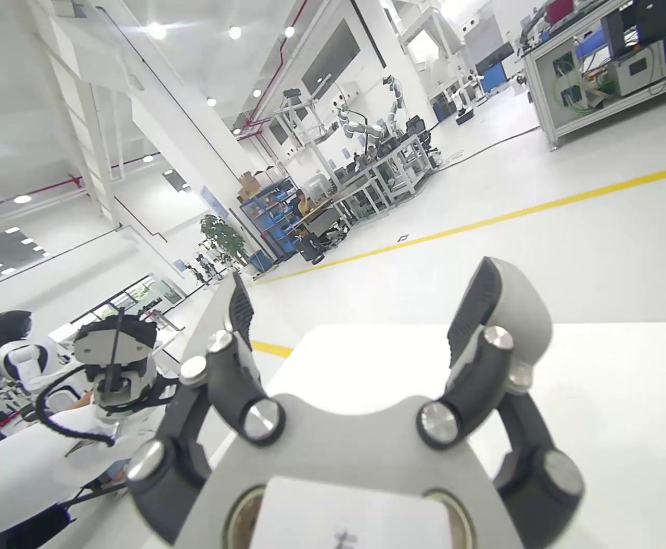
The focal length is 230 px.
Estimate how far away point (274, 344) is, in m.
2.392
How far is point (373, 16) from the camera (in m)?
5.166
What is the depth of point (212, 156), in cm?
496.1
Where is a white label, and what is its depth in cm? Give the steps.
Position in the image: (302, 513)
Endpoints: (259, 513), (447, 513)
Span in pixels = 447 − 259 = 188 px
True span ≈ 3.4 cm
Distance = focal length × true span / span in pixels = 230 × 3.4 / 188 = 4.2 cm
